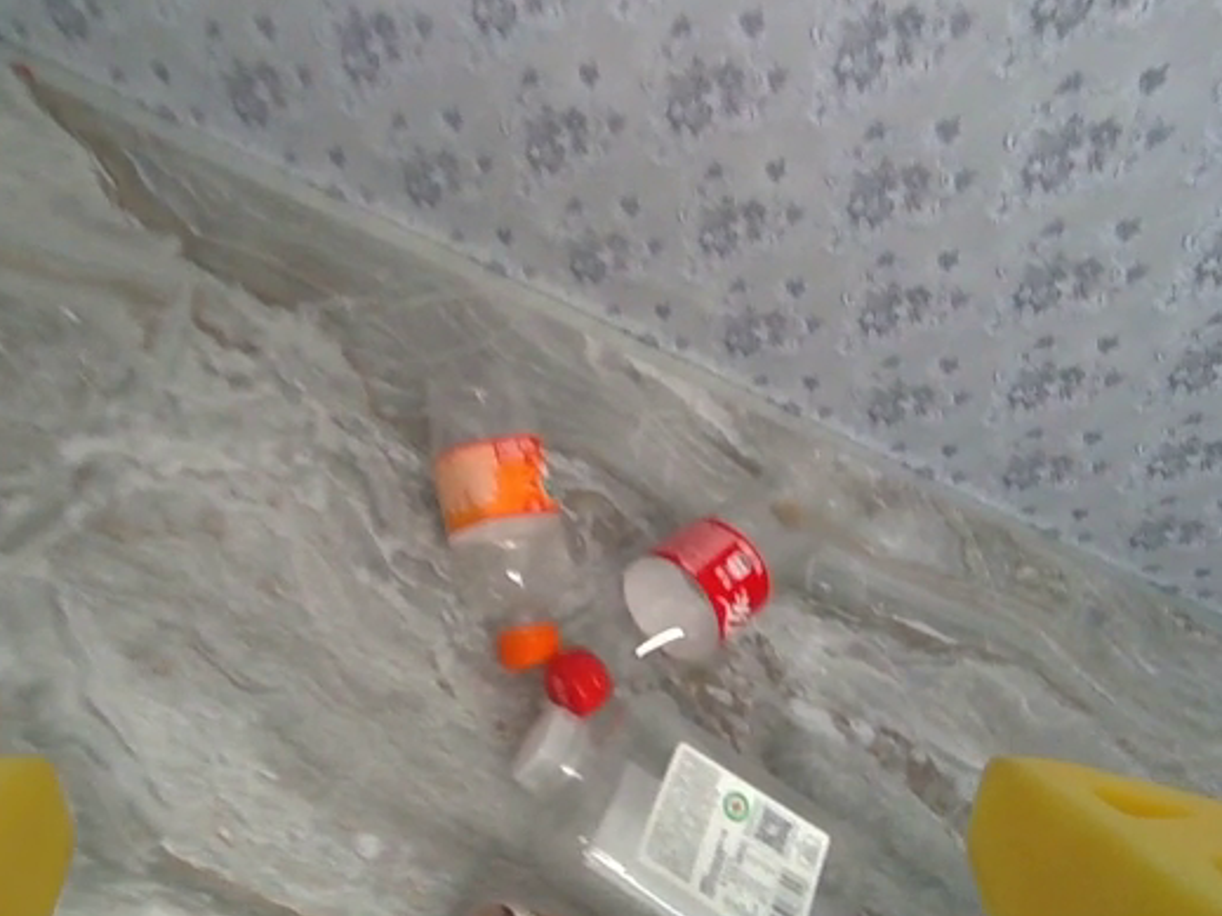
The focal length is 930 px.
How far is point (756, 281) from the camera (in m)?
0.576
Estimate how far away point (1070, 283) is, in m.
0.521
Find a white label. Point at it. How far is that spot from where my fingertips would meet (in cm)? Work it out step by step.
Where the fingertips would meet: pixel (516, 810), depth ≈ 9.3 cm
White label: pixel (740, 851), depth ≈ 41.1 cm
Forward = object depth - fingertip depth = 41.1 - 9.3 = 31.8 cm
Right of the fingertips ≈ 10.5 cm
Down from the fingertips ≈ 13.8 cm
Total distance = √(forward² + right² + down²) = √(31.8² + 10.5² + 13.8²) = 36.2 cm
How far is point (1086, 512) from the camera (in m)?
0.663
